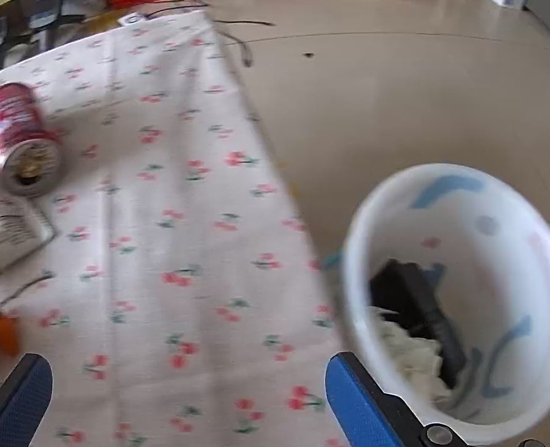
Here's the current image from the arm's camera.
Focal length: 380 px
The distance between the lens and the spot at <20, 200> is 9 in.
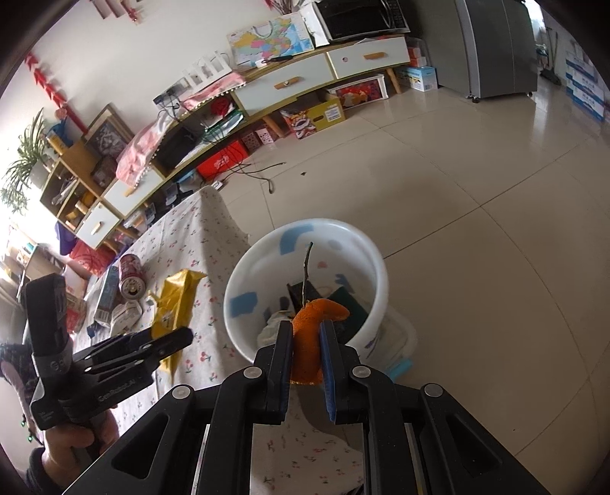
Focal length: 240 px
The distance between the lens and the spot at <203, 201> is 17 in.
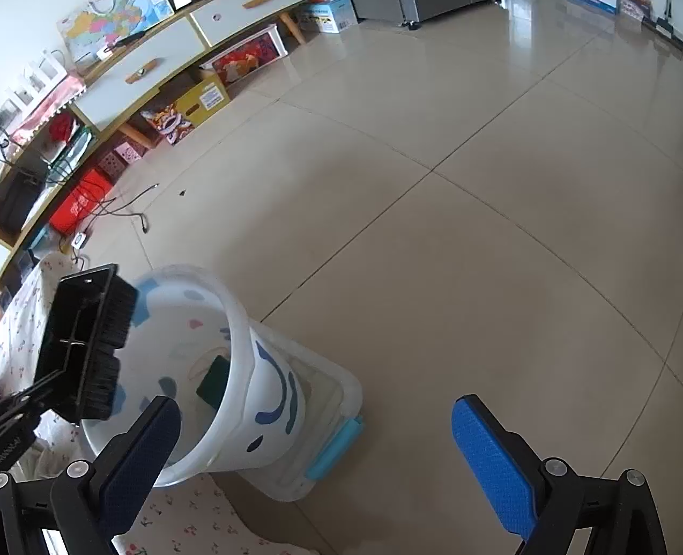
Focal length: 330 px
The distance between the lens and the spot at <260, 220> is 27 in.
